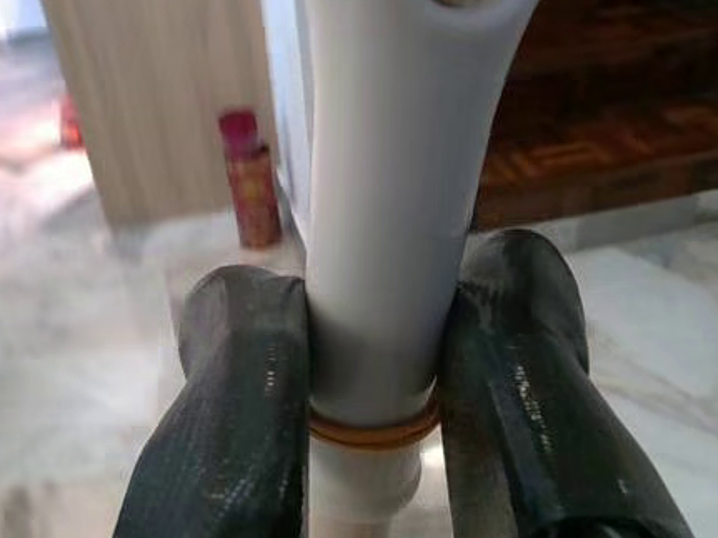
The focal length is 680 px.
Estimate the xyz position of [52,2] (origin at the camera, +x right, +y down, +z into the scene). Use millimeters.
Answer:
(-634, -551, 1365)

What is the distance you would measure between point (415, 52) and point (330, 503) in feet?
0.224

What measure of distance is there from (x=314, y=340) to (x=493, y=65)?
4.1cm

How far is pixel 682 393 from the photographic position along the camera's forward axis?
1140mm

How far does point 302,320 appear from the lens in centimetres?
8.0

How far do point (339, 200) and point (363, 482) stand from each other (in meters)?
0.045

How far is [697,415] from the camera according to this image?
1.102 m

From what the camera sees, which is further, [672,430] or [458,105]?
[672,430]

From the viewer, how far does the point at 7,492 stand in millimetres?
1032

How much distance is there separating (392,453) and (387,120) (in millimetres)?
49

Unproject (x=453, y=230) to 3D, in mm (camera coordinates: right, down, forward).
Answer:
(12, -5, 85)

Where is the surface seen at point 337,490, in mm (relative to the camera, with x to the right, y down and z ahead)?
(-3, 33, 100)

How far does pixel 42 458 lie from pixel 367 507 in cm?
113.5

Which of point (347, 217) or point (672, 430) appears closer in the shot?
point (347, 217)

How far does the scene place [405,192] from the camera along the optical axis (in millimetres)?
78

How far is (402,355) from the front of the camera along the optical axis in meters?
0.090

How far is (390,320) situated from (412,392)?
1.3 cm

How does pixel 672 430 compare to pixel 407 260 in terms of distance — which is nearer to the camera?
pixel 407 260

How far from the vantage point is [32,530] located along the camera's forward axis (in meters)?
0.976

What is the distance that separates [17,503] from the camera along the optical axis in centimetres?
101.4

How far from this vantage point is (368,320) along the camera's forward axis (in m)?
0.087
